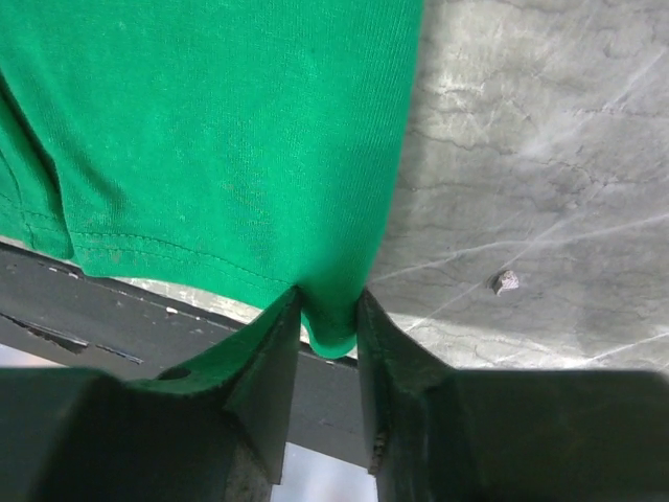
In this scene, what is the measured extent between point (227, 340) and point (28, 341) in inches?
9.66

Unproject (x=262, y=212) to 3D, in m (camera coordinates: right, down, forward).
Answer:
(-0.025, -0.011, 0.127)

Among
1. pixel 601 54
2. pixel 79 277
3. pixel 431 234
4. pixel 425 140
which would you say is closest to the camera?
pixel 601 54

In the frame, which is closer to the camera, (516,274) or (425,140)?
(425,140)

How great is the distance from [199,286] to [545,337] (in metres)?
0.13

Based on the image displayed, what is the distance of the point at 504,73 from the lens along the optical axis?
85mm

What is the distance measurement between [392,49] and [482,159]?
0.03 meters

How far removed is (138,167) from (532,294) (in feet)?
0.42

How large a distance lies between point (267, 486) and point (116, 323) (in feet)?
0.55

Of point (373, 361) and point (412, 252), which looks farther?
point (412, 252)

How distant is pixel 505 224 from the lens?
111 mm

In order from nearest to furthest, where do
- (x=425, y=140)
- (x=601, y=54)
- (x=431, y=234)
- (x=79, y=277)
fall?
(x=601, y=54) → (x=425, y=140) → (x=431, y=234) → (x=79, y=277)

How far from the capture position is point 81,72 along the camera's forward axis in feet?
0.35

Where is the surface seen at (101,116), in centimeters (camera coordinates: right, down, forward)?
(-6.9, -3.8, 11.7)

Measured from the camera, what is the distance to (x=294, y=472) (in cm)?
31.6

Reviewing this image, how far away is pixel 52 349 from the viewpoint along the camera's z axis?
0.26m

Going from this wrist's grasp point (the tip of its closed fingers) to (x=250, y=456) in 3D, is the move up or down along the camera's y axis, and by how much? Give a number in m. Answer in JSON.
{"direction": "down", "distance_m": 0.018}

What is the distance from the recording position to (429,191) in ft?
0.36

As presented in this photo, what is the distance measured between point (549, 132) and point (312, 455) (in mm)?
262

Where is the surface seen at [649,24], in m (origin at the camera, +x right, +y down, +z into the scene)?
(0.055, -0.040, 0.073)

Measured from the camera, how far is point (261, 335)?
9.9cm

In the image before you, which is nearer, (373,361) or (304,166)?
(373,361)

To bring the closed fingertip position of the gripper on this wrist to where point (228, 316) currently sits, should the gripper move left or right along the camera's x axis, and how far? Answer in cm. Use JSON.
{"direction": "left", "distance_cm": 4.7}

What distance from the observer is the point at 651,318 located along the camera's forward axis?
12.0 cm

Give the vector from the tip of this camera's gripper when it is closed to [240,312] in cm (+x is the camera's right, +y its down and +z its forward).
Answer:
(-4.0, 0.9, 3.2)

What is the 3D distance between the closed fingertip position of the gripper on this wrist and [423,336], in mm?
40

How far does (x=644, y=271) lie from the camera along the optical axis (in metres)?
0.11
